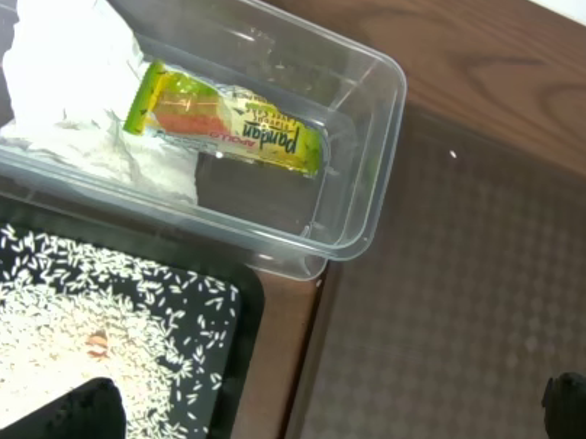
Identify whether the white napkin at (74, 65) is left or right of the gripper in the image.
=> left
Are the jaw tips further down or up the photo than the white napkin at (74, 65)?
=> down
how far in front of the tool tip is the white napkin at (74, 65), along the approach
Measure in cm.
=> approximately 24.5 cm
